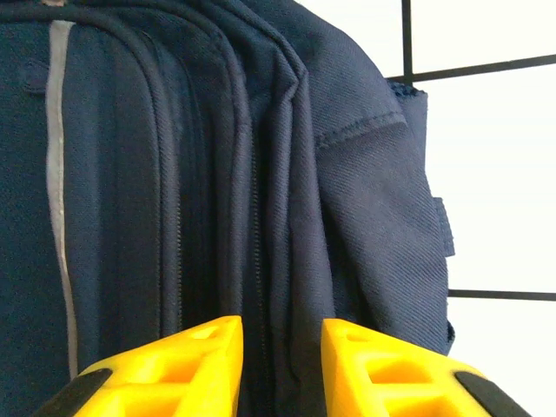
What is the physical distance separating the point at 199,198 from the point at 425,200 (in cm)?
8.0

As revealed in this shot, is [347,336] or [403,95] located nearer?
[347,336]

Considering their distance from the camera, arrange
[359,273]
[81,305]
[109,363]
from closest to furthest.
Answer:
[109,363], [359,273], [81,305]

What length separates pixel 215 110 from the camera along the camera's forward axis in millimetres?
125

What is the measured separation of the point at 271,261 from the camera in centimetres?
11.6

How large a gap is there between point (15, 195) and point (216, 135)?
9.8cm

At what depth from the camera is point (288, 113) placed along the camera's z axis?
0.381 ft

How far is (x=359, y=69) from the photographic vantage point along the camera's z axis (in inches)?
4.97

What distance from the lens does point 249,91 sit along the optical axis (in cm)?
12.6

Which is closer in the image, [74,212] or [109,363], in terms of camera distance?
[109,363]

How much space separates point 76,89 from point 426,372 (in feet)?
0.467

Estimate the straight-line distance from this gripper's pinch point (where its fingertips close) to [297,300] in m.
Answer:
0.020

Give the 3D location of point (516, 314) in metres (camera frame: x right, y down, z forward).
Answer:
(0.109, 0.047, 0.154)

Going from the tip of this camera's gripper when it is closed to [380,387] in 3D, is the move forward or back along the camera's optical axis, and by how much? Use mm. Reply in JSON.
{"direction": "back", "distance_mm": 35}

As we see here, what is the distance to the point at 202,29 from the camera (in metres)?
0.120

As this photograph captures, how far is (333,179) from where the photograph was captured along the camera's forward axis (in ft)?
0.380

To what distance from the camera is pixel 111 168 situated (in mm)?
128

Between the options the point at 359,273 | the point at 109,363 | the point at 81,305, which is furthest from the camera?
the point at 81,305

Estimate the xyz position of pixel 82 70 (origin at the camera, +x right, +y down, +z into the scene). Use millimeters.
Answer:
(-71, -52, 125)

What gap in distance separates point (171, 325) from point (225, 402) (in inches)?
2.34

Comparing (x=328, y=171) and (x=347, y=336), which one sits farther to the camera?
(x=328, y=171)

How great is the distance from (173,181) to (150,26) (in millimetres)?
58

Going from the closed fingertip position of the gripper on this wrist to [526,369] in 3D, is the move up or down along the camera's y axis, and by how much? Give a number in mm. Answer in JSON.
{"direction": "down", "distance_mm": 39}

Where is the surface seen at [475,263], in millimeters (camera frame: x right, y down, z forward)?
(91, 24, 156)

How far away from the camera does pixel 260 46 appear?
120mm

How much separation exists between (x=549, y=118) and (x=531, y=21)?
1.57 inches

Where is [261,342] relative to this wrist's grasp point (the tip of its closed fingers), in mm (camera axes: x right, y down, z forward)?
(-7, 12, 25)
